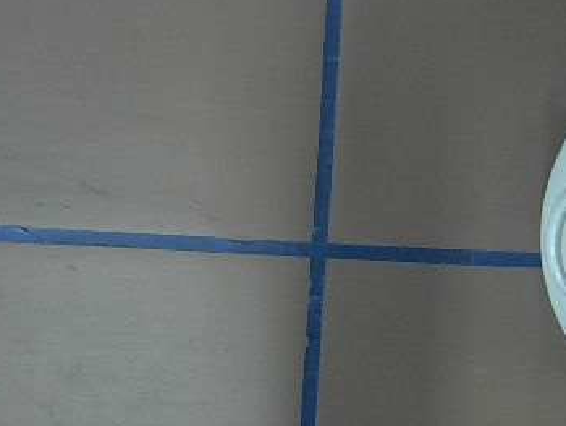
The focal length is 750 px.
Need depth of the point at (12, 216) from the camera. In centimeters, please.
47.1 centimeters or so.
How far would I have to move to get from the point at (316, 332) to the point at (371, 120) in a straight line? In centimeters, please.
About 14.1 centimeters.
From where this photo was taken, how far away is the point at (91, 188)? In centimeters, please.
The camera is 47.1 centimeters from the point at (91, 188).
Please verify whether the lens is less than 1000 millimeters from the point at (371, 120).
Yes.
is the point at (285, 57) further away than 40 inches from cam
No.
